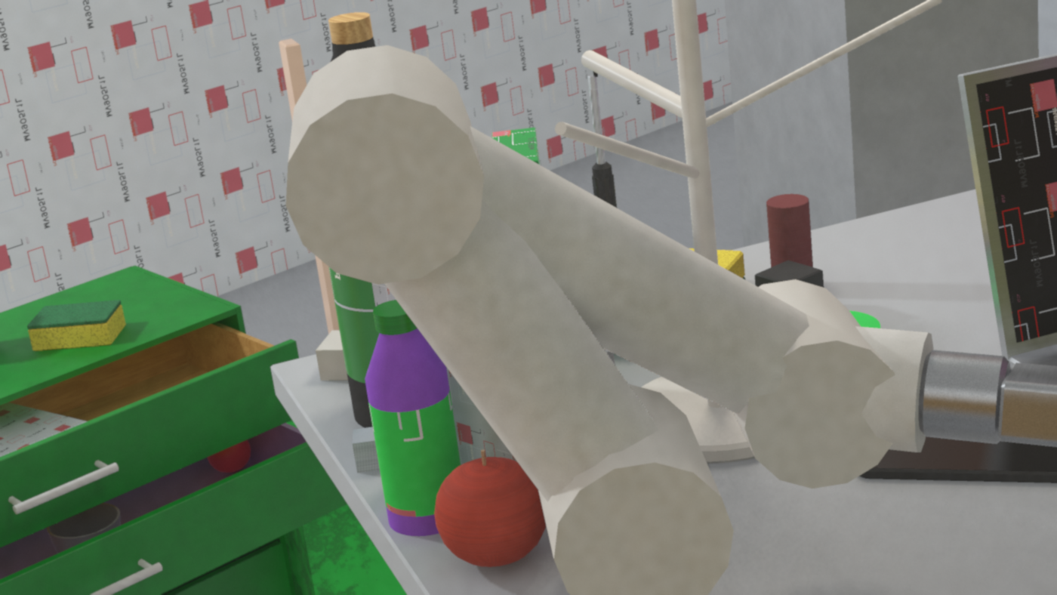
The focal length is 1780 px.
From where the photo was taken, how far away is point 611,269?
0.905 meters

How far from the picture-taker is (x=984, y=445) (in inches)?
47.45

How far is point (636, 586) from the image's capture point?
2.945 ft

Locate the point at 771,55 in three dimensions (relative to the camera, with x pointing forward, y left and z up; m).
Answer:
(2.912, -0.397, 0.396)

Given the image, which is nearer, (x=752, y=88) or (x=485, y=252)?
(x=485, y=252)

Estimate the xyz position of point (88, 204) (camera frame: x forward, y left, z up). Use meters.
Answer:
(4.049, 1.000, 0.212)

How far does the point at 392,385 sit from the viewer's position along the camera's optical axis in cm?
115.9

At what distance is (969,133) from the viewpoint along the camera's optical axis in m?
1.305

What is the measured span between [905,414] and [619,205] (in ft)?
11.916

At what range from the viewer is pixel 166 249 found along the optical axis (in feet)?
13.801

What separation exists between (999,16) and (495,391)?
2076mm

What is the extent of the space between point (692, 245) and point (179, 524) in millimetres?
2225

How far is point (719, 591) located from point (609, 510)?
0.762ft

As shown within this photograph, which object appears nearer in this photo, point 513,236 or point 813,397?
point 513,236

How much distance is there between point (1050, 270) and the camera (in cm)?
132.7

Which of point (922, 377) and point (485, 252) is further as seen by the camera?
point (922, 377)

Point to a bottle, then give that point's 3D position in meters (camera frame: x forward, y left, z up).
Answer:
[410,420], at (1.166, 0.077, -0.081)

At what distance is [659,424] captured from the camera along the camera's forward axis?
924 mm
